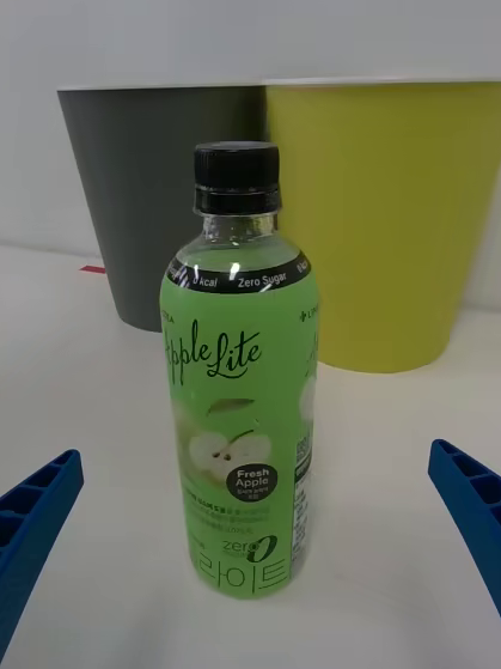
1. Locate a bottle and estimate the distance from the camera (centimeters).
(240,382), 17 centimetres
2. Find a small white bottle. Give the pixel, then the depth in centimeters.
This photo doesn't show any small white bottle.
